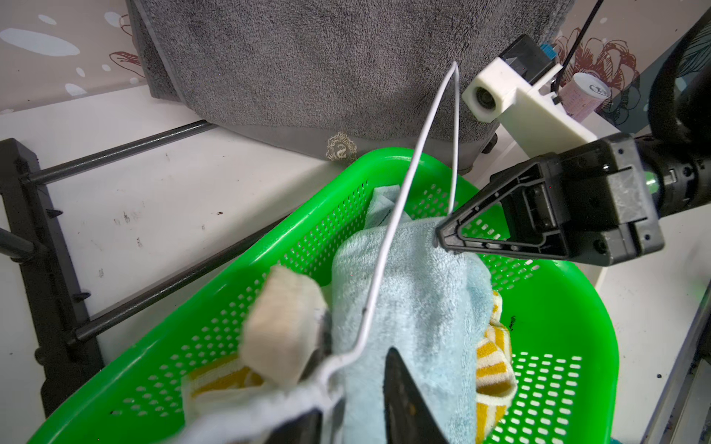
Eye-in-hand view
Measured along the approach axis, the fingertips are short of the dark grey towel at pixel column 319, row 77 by twenty-five centimetres.
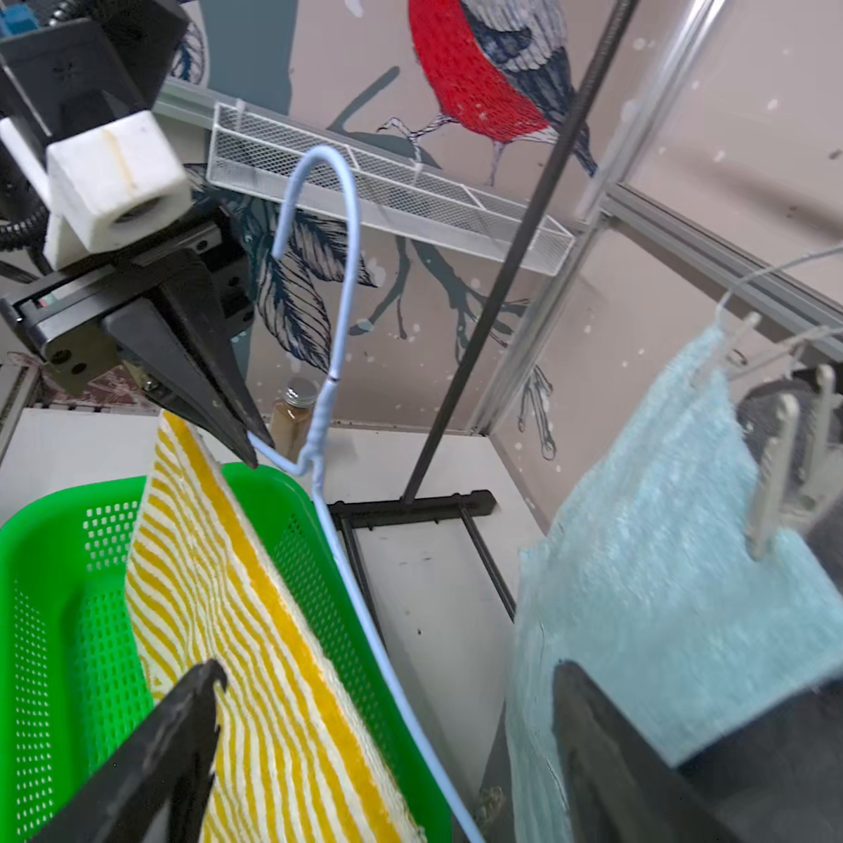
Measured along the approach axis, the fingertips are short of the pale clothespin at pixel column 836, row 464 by eleven centimetres.
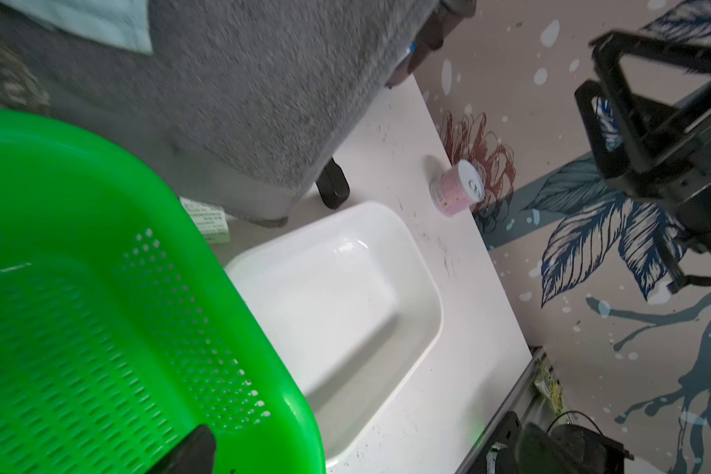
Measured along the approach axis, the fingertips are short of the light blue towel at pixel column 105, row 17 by thirteen centimetres.
